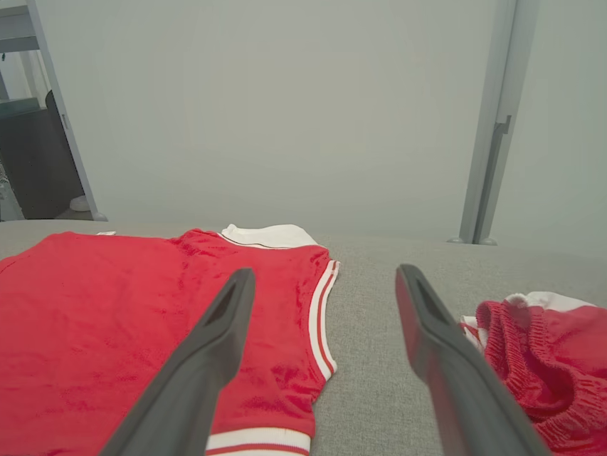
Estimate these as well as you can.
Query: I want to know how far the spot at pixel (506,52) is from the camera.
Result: 625 mm.
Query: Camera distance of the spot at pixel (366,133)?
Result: 744 mm.
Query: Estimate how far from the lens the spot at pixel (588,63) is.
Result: 594 mm.
